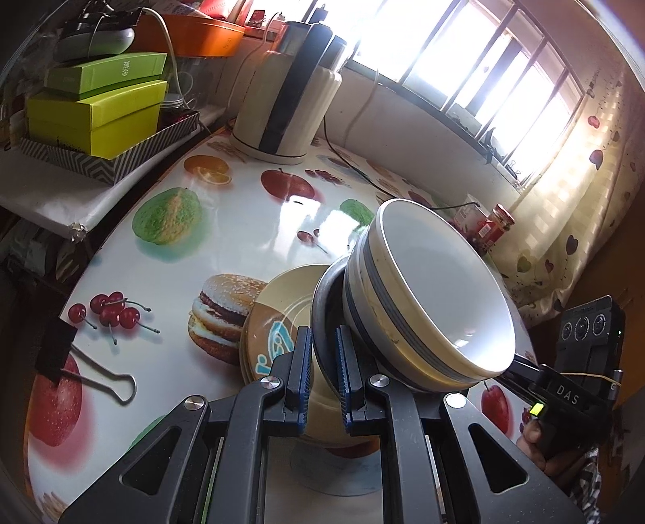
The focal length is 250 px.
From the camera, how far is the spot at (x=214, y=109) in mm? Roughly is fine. 453 mm.
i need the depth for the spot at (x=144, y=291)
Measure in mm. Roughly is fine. 163 mm.
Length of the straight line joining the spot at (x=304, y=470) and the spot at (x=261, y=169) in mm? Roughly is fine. 367 mm.
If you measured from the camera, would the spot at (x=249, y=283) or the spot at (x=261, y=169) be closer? The spot at (x=249, y=283).
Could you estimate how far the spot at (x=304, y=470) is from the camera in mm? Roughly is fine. 131 mm.
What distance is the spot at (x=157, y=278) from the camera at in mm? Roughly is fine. 175 mm.
